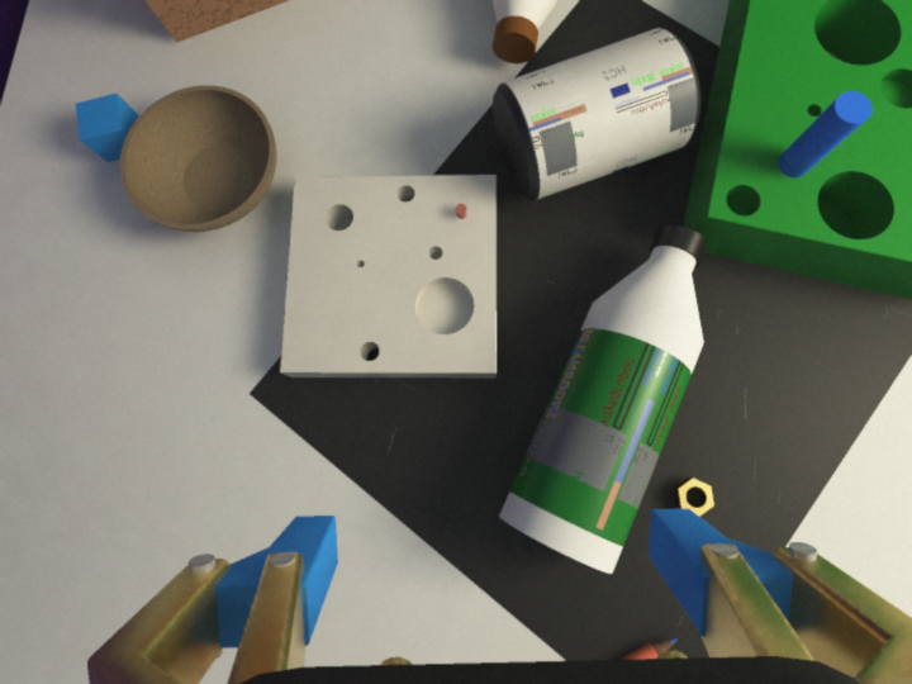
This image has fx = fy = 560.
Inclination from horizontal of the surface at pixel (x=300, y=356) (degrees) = 0
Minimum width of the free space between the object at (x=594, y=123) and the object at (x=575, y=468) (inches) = 2
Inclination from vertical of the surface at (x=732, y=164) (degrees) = 90
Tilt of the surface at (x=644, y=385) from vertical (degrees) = 80
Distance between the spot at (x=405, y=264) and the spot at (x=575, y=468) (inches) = 7
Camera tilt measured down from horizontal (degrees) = 78
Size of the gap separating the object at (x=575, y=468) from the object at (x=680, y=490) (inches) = 1
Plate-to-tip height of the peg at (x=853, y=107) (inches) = 2
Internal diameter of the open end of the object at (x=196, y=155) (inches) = 4
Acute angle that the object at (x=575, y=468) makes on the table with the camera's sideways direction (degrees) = 65
